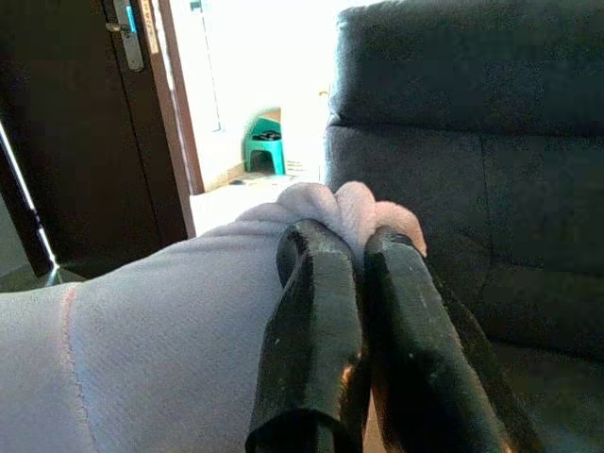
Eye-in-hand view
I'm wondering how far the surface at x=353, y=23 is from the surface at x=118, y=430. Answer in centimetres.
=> 67.4 cm
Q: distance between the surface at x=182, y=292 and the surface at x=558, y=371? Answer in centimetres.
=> 60.1 cm
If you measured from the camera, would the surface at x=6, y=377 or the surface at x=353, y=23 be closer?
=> the surface at x=6, y=377
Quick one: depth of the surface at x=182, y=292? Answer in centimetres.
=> 10.7 cm
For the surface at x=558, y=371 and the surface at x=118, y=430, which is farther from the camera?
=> the surface at x=558, y=371
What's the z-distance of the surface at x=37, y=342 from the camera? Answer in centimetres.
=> 10.3 cm
